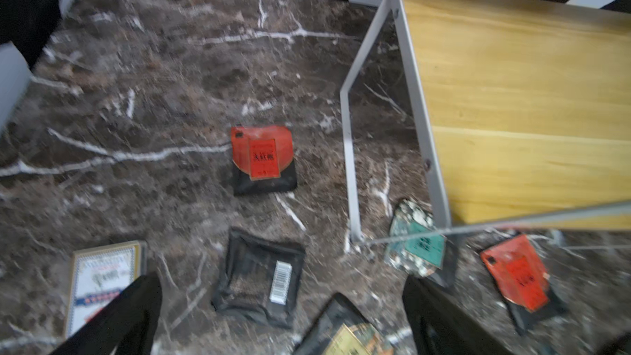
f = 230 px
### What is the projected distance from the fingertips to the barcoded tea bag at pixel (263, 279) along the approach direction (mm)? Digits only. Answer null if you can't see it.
106

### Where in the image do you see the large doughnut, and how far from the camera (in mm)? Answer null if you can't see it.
null

